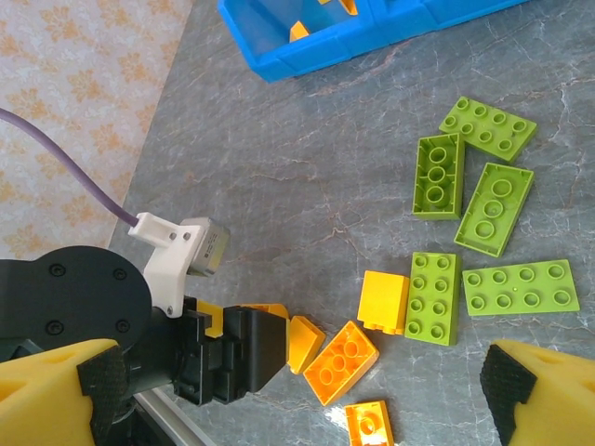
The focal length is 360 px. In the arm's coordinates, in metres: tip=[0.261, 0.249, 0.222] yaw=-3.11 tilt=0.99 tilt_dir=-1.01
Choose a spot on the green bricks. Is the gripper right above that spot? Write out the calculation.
Green bricks: pixel (437, 176)
Spot straight below the gripper: (487, 352)
Gap right in the picture ≈ -0.012 m
Gap up in the picture ≈ 0.132 m
Picture right, in the arm's axes = (cos(yaw), sin(yaw)) = (cos(-3.11), sin(-3.11)) = (-1.000, -0.032)
Picture up, in the arm's axes = (-sin(yaw), cos(yaw)) = (0.032, -1.000)
Move = gap right × picture right + gap up × picture up = -0.012 × (-1.000, -0.032) + 0.132 × (0.032, -1.000) = (0.016, -0.132) m
Goal = tip + move = (0.261, 0.249) + (0.016, -0.132) = (0.277, 0.117) m
Length of the move = √(0.016² + (-0.132)²) = 0.133 m
Lined up (within 0.02 m)? 0.133 ≥ 0.02, so no
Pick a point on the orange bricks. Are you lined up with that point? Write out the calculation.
Orange bricks: pixel (349, 363)
Spot straight below the gripper: (487, 352)
Gap right in the picture ≈ -0.098 m
Gap up in the picture ≈ -0.007 m
Picture right, in the arm's axes = (cos(yaw), sin(yaw)) = (cos(-3.11), sin(-3.11)) = (-1.000, -0.032)
Picture up, in the arm's axes = (-sin(yaw), cos(yaw)) = (0.032, -1.000)
Move = gap right × picture right + gap up × picture up = -0.098 × (-1.000, -0.032) + (-0.007) × (0.032, -1.000) = (0.098, 0.010) m
Goal = tip + move = (0.261, 0.249) + (0.098, 0.010) = (0.359, 0.259) m
Length of the move = √(0.098² + 0.010²) = 0.099 m
Lined up (within 0.02 m)? 0.099 ≥ 0.02, so no
